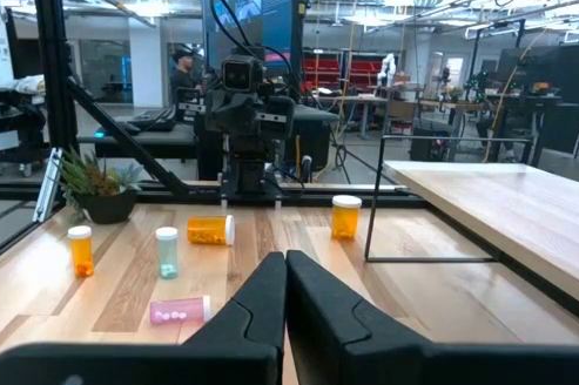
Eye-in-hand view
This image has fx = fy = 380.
lens-to-pink bottle distance	42.7 cm
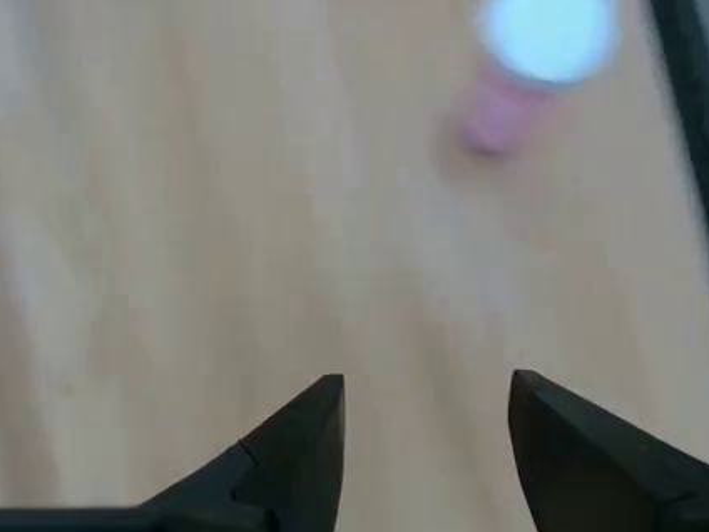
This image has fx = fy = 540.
lens-to-pink bottle located at 549,39 distance	11.6 cm
